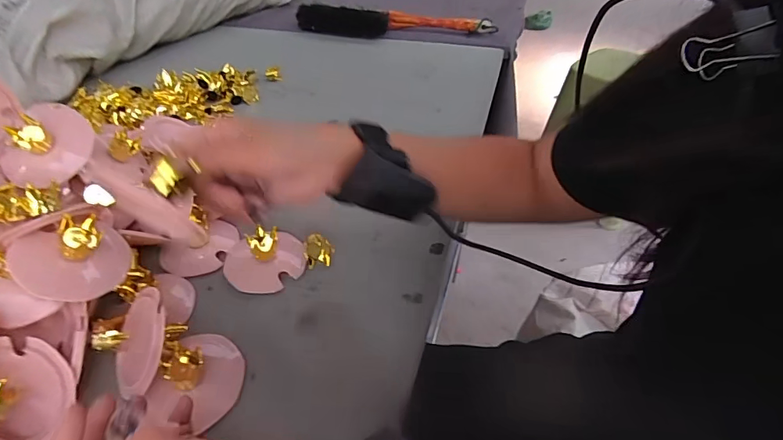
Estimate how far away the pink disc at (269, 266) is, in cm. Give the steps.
Edge pixels: (223, 264), (306, 264)
Real size ≈ 8.0 cm
Size in the image = 306 − 223 = 83 px
Focal length ≈ 430 px
Depth = focal length × real size ÷ size in the image = 430 × 8.0 ÷ 83 = 41.4 cm
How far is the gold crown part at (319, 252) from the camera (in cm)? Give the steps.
Edge pixels: (315, 232), (315, 267)
Real size ≈ 3.3 cm
Size in the image = 267 − 232 = 35 px
Depth = focal length × real size ÷ size in the image = 430 × 3.3 ÷ 35 = 40.5 cm
